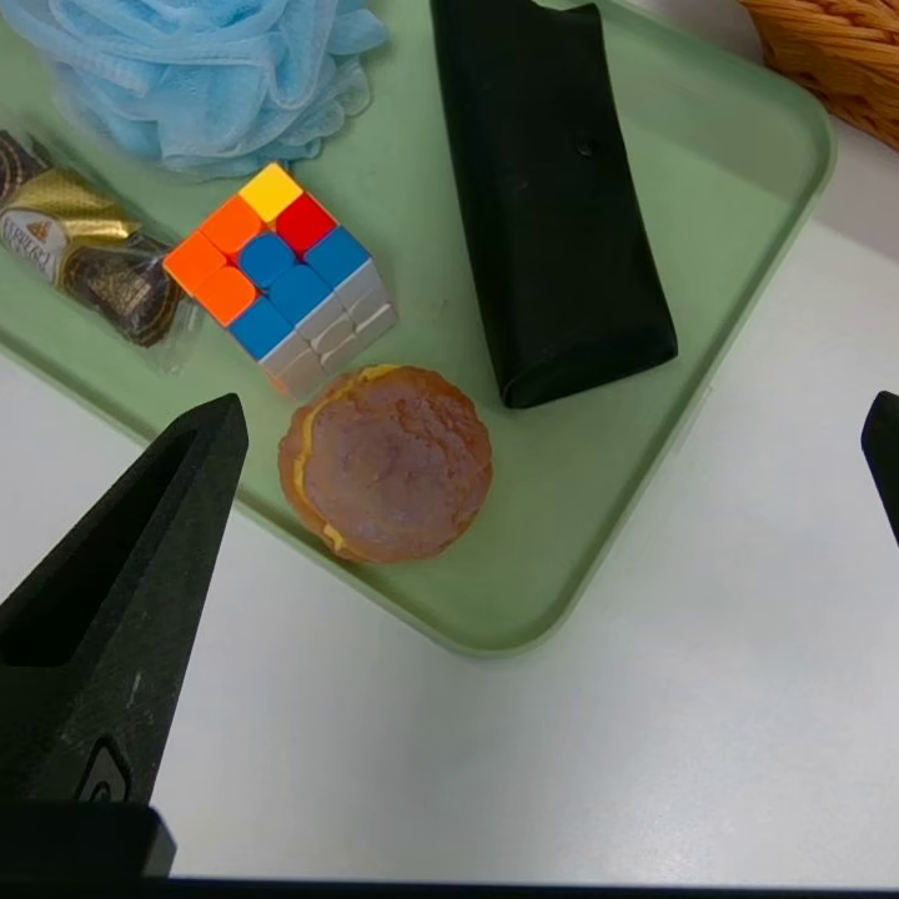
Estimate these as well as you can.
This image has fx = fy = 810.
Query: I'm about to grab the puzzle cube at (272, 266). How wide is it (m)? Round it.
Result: 0.07 m
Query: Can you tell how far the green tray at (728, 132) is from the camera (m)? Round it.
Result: 0.34 m
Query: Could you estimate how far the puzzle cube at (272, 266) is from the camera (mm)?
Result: 288 mm
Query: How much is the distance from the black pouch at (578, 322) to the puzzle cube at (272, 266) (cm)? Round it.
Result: 11 cm
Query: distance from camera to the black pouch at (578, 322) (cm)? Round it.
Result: 30 cm
